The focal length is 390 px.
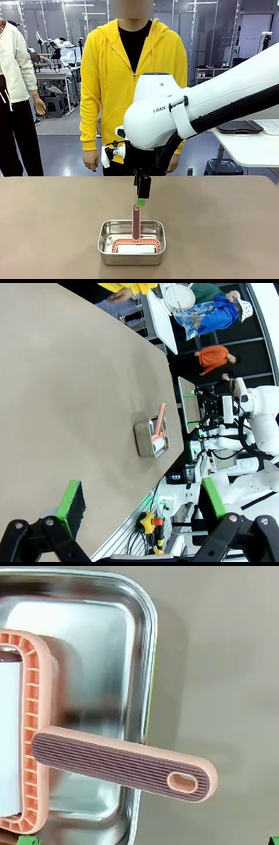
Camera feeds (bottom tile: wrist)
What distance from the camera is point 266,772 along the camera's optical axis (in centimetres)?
28.9

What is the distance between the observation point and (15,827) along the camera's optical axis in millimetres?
248

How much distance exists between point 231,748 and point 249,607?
4.09 inches

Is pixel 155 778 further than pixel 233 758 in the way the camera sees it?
No

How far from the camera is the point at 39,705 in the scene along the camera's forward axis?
22.8 centimetres

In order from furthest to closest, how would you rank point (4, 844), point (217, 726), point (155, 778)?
point (217, 726)
point (4, 844)
point (155, 778)

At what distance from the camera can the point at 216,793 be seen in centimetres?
29.1

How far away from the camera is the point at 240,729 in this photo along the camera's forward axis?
0.283m

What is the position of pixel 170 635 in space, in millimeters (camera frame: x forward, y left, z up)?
(270, -21, 49)

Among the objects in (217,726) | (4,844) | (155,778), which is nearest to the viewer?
(155,778)

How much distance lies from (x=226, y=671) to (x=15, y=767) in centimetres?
15.7

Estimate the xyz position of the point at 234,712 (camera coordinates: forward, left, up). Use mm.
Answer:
(281, -69, -5)

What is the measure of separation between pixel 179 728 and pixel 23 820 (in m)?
0.127

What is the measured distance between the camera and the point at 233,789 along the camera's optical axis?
29.1 cm

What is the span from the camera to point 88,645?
268mm

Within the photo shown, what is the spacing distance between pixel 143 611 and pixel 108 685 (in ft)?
0.230

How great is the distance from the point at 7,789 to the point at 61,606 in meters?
0.126

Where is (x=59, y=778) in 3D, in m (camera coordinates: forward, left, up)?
(0.282, 0.059, -0.053)

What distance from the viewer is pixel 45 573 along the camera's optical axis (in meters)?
0.208

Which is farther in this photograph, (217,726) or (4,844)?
(217,726)

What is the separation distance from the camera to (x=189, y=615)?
0.268 meters

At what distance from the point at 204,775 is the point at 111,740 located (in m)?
0.054

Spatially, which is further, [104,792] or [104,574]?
[104,792]
